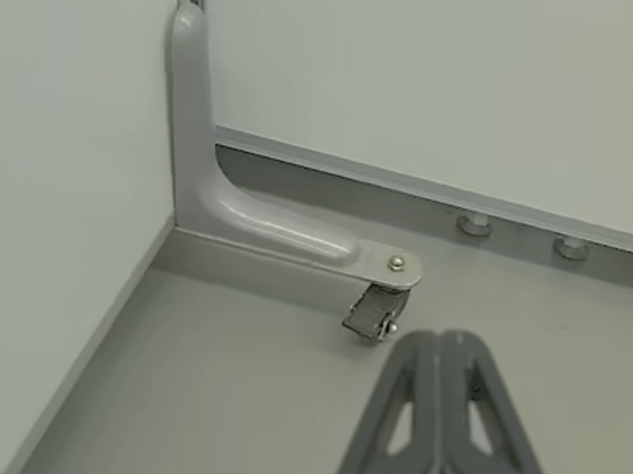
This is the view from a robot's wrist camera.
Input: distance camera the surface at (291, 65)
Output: 69.2 cm
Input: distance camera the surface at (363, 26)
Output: 65.4 cm
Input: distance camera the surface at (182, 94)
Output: 57.3 cm
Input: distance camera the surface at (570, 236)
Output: 78.8 cm
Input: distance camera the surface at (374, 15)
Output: 64.6 cm
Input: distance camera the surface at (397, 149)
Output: 71.7 cm
